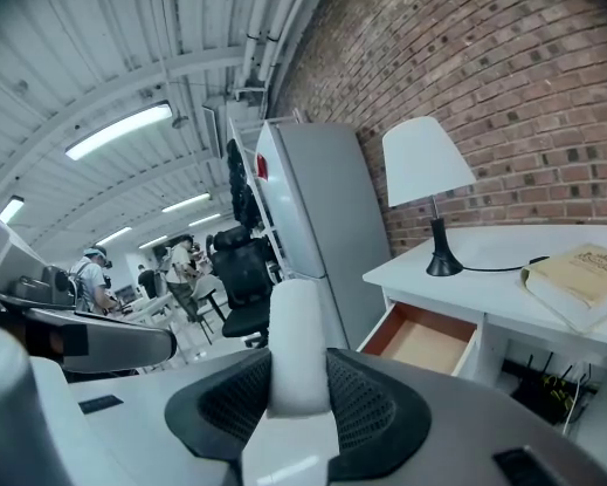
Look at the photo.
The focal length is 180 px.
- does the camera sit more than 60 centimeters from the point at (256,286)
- Yes.
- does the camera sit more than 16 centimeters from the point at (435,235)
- Yes.
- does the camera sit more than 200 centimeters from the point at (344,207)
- No.
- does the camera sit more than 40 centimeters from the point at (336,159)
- Yes.
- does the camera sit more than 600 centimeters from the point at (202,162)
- No.
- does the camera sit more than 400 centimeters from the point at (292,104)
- No.
